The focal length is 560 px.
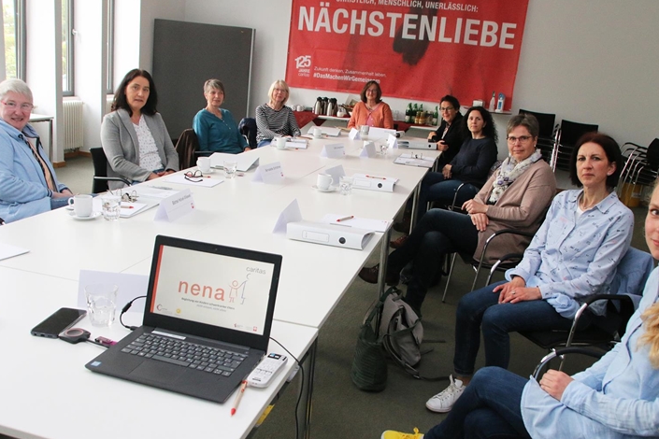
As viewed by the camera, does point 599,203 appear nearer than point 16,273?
No

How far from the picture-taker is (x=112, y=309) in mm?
1432

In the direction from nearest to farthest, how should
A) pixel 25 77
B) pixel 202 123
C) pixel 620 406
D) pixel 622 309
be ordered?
pixel 620 406 < pixel 622 309 < pixel 202 123 < pixel 25 77

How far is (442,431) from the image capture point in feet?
5.80

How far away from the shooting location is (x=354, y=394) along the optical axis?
7.90 feet

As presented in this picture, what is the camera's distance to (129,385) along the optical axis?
114cm

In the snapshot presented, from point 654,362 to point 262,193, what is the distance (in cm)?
210

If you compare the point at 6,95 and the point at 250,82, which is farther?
the point at 250,82

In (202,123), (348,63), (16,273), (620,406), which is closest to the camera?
(620,406)

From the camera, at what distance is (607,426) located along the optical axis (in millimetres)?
1335

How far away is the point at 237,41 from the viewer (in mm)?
7671

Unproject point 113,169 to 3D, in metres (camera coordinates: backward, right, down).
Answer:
(-3.65, -1.41, -0.33)

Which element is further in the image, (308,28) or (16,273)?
(308,28)

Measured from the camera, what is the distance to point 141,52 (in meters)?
7.41

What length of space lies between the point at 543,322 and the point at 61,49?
229 inches

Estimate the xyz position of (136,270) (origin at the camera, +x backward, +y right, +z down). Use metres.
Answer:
(-1.78, -0.61, 0.16)

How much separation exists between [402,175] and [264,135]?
6.80 ft

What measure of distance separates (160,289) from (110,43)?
697 cm

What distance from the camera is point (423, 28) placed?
7.52 metres

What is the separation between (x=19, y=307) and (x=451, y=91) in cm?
689

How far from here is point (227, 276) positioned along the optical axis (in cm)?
133

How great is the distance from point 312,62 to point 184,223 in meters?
6.07

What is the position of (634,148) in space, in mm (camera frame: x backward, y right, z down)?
(-7175, 3940, -912)
